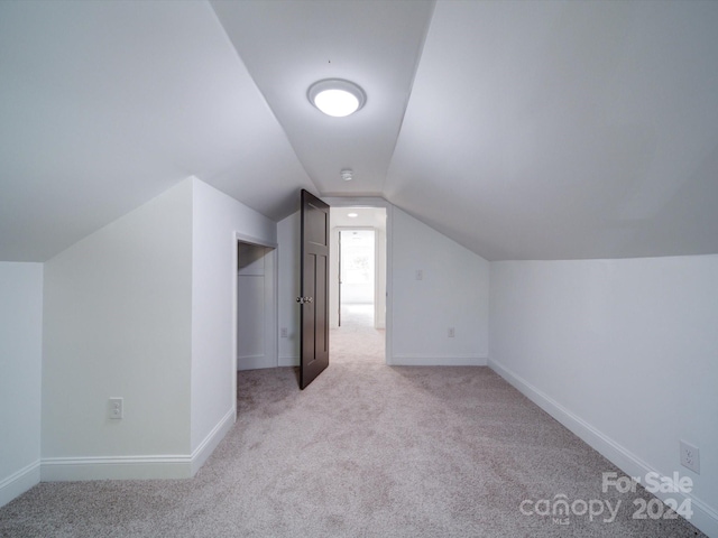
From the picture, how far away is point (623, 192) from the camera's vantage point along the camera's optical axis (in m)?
1.40

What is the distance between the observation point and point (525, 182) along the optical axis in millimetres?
1785

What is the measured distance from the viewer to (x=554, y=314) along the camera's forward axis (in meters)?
2.67

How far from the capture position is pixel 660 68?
90 centimetres

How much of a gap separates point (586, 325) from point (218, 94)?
105 inches

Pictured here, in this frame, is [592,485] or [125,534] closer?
[125,534]

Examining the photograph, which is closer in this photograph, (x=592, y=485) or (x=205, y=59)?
(x=205, y=59)

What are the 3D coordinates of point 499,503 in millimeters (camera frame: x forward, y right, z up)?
(1661, 720, -1202)

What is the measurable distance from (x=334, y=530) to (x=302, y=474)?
0.47 metres

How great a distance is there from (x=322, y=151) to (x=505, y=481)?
96.8 inches

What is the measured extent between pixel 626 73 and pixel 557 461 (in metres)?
2.11

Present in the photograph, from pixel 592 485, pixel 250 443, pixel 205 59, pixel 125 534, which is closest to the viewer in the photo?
pixel 205 59

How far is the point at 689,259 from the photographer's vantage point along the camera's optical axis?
1.58 metres

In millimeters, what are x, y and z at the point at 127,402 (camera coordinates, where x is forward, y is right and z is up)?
(1896, -1352, -782)

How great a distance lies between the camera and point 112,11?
37.2 inches

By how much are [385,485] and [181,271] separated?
1.69 meters

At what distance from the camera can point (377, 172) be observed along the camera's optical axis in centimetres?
301

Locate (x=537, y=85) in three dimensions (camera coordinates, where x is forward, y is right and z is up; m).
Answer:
(1.17, 0.64, 0.66)

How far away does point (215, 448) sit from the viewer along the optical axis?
7.19 feet

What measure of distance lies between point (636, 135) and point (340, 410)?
2589mm

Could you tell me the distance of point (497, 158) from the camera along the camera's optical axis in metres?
1.74

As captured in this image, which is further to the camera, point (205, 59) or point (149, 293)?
point (149, 293)

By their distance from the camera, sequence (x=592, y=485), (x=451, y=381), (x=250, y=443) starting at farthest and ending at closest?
(x=451, y=381), (x=250, y=443), (x=592, y=485)
